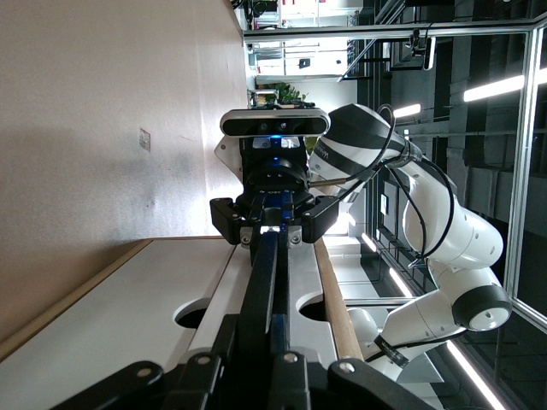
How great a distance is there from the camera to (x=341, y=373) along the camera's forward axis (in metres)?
0.106

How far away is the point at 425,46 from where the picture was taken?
1249 millimetres

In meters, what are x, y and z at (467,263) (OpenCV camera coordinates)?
(0.330, 0.094, 0.565)

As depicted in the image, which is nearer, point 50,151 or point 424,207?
point 50,151

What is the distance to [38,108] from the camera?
0.228m

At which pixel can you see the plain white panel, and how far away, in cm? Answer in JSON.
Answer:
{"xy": [146, 299], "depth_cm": 24.5}

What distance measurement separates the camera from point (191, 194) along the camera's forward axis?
58.2cm

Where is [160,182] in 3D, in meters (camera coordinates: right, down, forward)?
(-0.155, -0.035, 0.443)

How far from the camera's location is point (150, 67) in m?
0.423

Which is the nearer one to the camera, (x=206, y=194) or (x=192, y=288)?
(x=192, y=288)

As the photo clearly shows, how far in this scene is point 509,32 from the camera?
1.278 m

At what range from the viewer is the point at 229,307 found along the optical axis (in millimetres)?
227

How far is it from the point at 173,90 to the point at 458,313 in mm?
605

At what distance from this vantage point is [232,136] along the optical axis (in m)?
0.304

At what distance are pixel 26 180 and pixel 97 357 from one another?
12.4 centimetres

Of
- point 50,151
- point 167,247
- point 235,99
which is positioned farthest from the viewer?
point 235,99

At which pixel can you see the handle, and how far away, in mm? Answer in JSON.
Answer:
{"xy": [265, 273], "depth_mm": 181}

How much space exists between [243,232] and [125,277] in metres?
0.111

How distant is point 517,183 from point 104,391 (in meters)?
1.832
